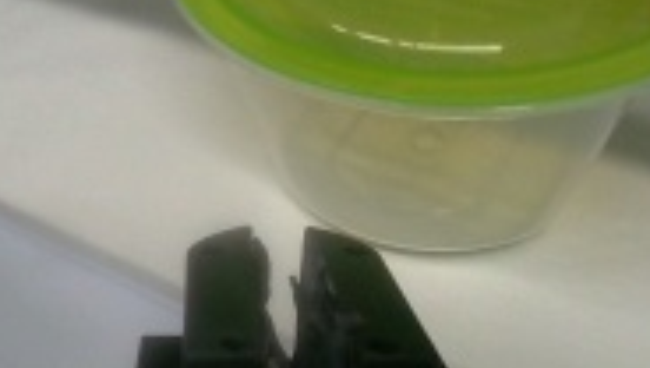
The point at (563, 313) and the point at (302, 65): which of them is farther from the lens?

the point at (563, 313)

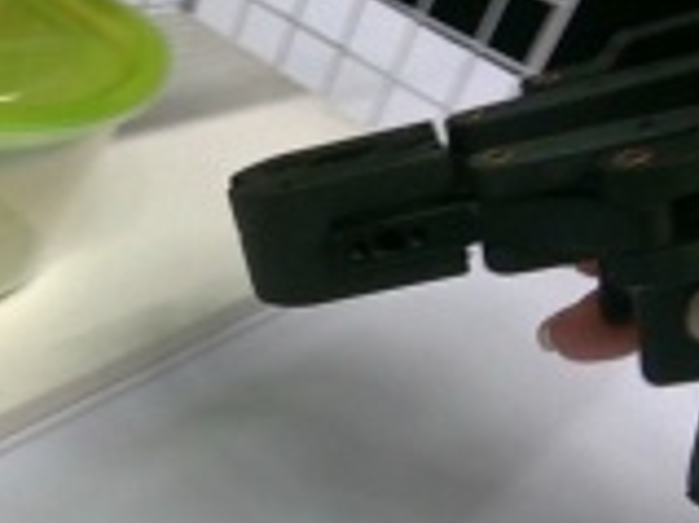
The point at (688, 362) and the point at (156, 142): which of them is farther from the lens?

the point at (156, 142)

